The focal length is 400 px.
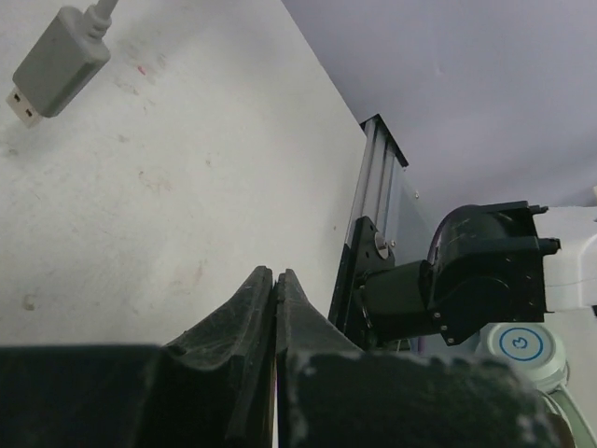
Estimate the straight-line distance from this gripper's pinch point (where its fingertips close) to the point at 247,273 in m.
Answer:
0.113

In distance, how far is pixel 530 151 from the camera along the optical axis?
56.4 centimetres

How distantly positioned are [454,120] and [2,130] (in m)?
0.529

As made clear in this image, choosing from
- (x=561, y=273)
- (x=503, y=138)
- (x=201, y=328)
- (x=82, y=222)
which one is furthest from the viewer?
(x=503, y=138)

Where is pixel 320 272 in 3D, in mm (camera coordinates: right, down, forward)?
(18, 39, 331)

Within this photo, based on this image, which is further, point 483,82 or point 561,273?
point 483,82

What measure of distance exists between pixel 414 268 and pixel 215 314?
0.261 metres

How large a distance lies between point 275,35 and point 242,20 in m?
0.053

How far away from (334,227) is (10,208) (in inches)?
10.39

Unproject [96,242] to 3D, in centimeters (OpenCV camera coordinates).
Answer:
(-9.2, 0.8, 18.2)

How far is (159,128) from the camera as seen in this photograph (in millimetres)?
235

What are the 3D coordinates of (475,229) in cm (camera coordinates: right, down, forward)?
(12.6, 0.4, 28.9)

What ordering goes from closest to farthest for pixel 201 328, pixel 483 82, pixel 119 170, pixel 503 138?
pixel 201 328 → pixel 119 170 → pixel 483 82 → pixel 503 138

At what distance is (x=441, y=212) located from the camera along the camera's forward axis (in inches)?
26.02

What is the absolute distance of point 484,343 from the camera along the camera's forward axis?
0.577m

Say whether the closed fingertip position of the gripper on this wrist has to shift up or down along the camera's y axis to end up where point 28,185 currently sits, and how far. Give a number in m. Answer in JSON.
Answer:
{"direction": "up", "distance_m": 0.035}

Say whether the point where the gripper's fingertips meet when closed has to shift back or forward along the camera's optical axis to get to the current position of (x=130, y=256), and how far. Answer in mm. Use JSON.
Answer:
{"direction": "forward", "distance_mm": 45}

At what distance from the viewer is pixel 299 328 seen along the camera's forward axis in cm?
8.8

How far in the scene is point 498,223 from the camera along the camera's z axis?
28.9 cm

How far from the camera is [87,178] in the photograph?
0.617 feet

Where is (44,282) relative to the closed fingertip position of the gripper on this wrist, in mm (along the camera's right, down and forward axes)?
(-94, 5, 9)

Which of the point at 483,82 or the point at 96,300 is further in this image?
the point at 483,82

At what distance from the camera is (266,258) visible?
278 mm

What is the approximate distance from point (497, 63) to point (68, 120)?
0.493 metres

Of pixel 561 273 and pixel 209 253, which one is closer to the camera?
pixel 209 253

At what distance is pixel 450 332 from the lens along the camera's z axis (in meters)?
0.306

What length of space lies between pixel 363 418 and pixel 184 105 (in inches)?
10.19
